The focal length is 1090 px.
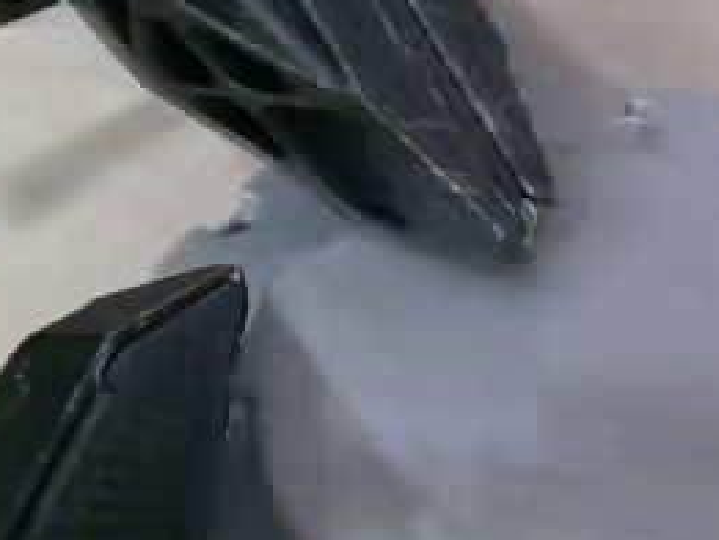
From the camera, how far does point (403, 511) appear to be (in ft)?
0.30

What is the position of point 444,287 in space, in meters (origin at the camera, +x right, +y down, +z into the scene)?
(0.008, 0.002, 0.103)

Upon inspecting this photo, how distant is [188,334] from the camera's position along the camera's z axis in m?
0.09

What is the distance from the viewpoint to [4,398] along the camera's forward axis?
7.6 cm

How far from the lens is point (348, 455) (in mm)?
95

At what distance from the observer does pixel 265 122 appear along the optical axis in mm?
105

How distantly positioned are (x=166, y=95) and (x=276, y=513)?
0.147 feet

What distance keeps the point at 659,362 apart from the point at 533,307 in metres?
0.01

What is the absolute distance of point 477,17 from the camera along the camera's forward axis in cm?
10.0

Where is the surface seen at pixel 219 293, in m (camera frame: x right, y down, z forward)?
(-0.012, 0.002, 0.097)

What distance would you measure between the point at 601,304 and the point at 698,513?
22mm

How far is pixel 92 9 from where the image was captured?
0.381 ft

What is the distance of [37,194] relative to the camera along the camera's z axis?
7.10 inches

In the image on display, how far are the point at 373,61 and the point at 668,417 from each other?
4.0cm

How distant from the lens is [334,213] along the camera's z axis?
0.11 m

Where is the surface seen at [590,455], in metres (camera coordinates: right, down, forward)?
(0.019, 0.016, 0.090)

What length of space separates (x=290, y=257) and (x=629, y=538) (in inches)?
1.69
